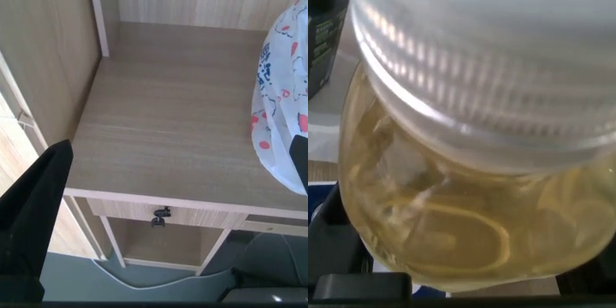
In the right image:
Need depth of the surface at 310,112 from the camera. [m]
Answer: 0.26 m
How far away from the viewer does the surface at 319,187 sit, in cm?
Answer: 18 cm
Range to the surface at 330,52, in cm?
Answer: 26 cm
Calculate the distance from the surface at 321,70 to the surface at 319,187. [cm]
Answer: 14 cm
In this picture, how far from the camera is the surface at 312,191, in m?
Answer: 0.18 m
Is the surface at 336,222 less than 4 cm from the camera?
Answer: no
